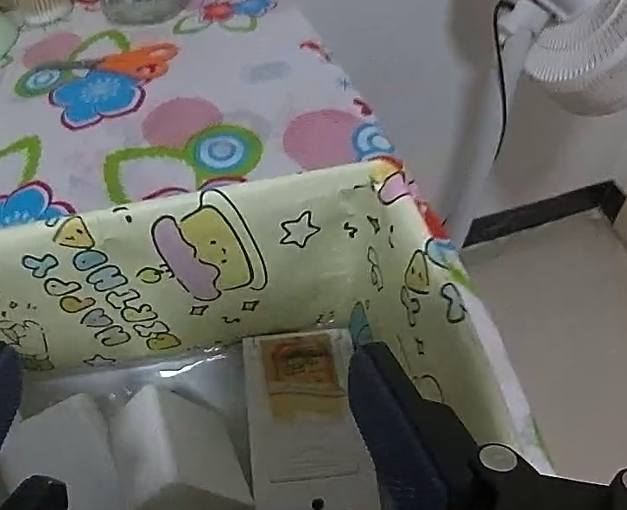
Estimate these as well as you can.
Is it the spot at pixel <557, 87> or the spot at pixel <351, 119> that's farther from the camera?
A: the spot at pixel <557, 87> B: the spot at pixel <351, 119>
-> A
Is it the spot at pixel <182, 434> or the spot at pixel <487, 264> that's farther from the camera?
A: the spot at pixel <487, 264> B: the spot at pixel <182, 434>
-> A
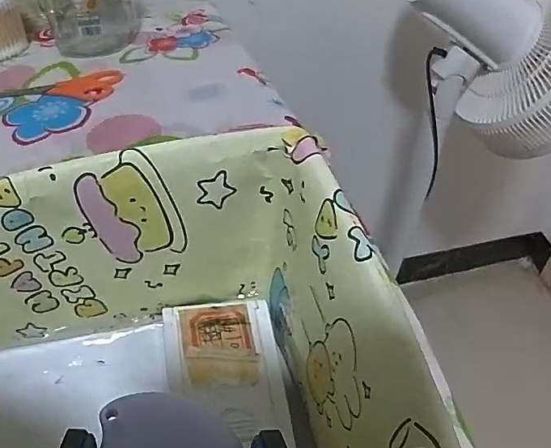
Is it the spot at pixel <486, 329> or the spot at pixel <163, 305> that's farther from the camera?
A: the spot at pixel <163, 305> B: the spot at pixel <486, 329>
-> B
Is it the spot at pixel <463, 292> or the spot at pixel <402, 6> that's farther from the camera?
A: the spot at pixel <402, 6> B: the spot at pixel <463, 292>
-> B
